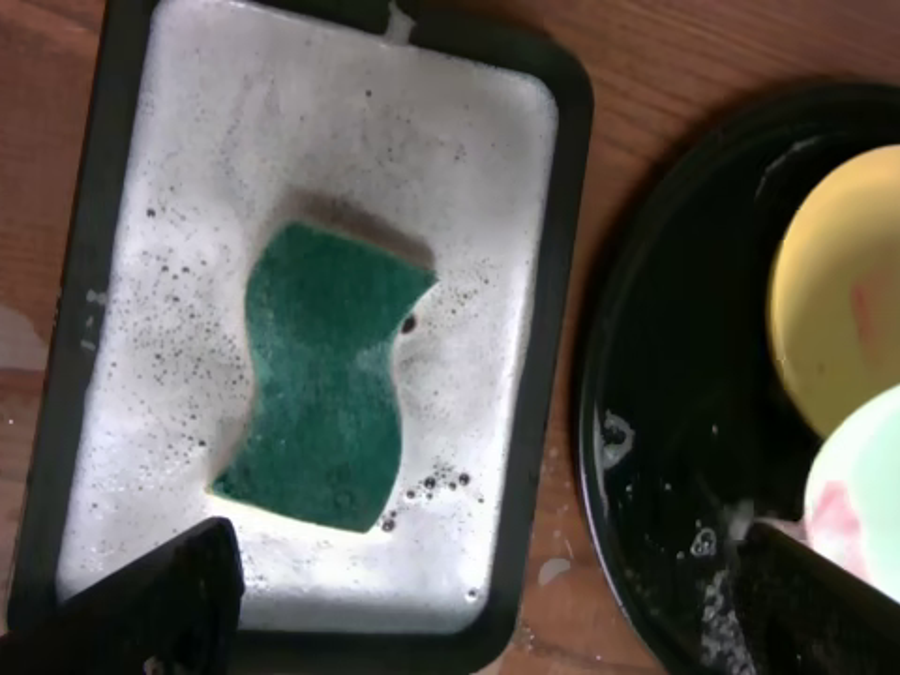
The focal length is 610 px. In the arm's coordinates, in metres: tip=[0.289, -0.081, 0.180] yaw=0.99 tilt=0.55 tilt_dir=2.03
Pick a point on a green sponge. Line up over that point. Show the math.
Green sponge: at (325, 375)
Spot straight below the gripper: (369, 422)
Error right in the image ≈ -0.018 m
Error up in the image ≈ 0.020 m
Image right, in the arm's axes = (cos(yaw), sin(yaw)) = (cos(0.99), sin(0.99)) = (0.549, 0.836)
Image up, in the arm's axes = (-sin(yaw), cos(yaw)) = (-0.836, 0.549)
Move = error right * image right + error up * image up = -0.018 * (0.549, 0.836) + 0.020 * (-0.836, 0.549) = (-0.027, -0.004) m
Target = tip + move = (0.289, -0.081) + (-0.027, -0.004) = (0.262, -0.085) m
Distance to move = sqrt((-0.027)^2 + (-0.004)^2) = 0.027 m
Lined up already (within 0.02 m)? 0.027 >= 0.02, so no
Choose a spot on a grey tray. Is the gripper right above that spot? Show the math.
Grey tray: at (503, 169)
Spot straight below the gripper: (369, 422)
Error right in the image ≈ 0.060 m
Error up in the image ≈ 0.114 m
Image right, in the arm's axes = (cos(yaw), sin(yaw)) = (cos(0.99), sin(0.99)) = (0.549, 0.836)
Image up, in the arm's axes = (-sin(yaw), cos(yaw)) = (-0.836, 0.549)
Move = error right * image right + error up * image up = 0.060 * (0.549, 0.836) + 0.114 * (-0.836, 0.549) = (-0.062, 0.113) m
Target = tip + move = (0.289, -0.081) + (-0.062, 0.113) = (0.227, 0.032) m
Distance to move = sqrt((-0.062)^2 + 0.113^2) = 0.129 m
Lined up (within 0.02 m)? 0.129 >= 0.02, so no
